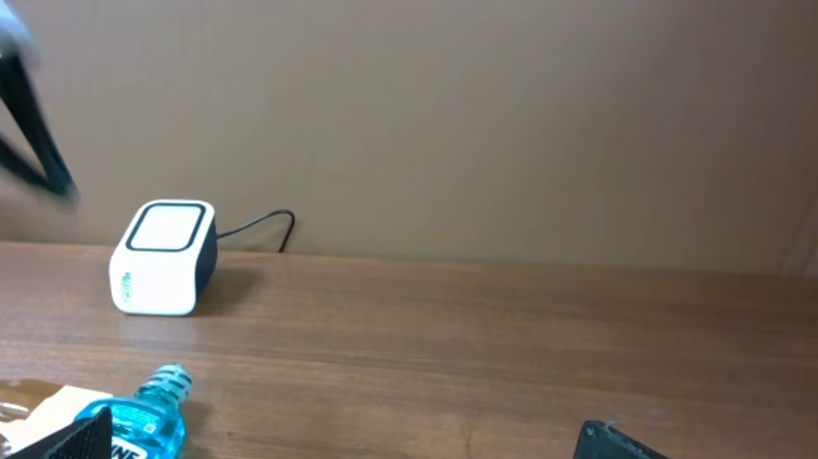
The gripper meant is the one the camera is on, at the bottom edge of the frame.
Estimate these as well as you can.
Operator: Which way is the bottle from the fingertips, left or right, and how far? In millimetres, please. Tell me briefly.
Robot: Around 121 mm left.
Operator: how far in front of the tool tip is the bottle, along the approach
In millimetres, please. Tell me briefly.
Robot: 157 mm.
